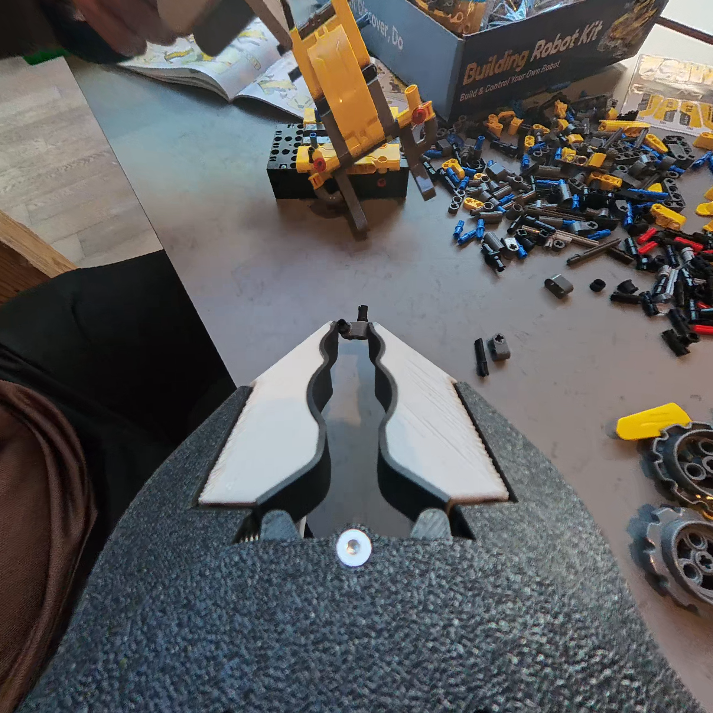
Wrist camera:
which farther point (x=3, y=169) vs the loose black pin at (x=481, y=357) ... point (x=3, y=169)
